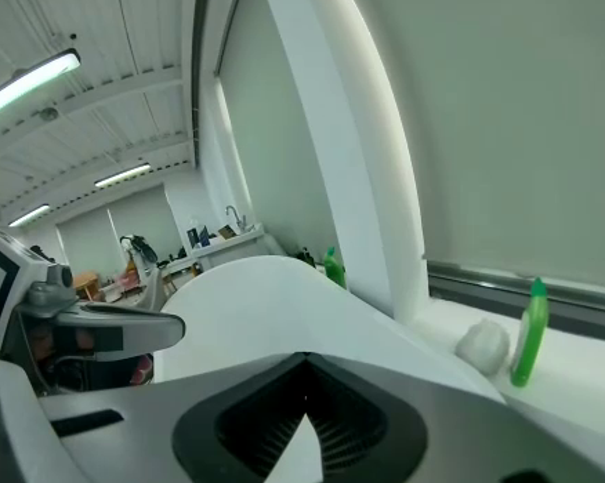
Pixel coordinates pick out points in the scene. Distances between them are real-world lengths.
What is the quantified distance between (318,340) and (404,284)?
0.50 m

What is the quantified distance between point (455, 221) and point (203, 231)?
128.1 centimetres

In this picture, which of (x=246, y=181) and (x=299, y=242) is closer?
(x=299, y=242)

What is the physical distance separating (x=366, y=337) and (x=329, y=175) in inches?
19.25

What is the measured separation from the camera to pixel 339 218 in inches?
25.39

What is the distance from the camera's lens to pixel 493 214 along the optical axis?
0.38 metres

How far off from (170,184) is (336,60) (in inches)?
201.65

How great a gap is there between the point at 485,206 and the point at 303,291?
73.8cm

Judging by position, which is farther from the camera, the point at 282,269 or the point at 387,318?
the point at 282,269

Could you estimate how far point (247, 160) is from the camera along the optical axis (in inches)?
67.48

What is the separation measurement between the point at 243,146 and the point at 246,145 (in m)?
0.07

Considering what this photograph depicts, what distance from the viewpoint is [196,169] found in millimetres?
4498

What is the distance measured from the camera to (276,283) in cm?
100.4

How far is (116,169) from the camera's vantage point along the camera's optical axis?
298.5 centimetres

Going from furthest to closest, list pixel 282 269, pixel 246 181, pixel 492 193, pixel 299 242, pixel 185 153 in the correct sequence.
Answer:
pixel 185 153
pixel 246 181
pixel 299 242
pixel 282 269
pixel 492 193

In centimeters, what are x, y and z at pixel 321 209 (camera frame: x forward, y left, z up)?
(99.6, -8.9, 15.7)

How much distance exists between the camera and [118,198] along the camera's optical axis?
3.97 m

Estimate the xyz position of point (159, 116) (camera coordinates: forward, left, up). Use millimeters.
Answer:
(2443, 2052, 1823)

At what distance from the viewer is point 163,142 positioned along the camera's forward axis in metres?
3.06

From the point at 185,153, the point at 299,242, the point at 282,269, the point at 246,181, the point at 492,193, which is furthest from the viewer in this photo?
the point at 185,153

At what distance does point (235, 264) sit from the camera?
104.4cm

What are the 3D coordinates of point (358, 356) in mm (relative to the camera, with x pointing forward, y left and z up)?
(608, -181, -373)

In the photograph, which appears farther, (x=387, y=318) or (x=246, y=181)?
(x=246, y=181)
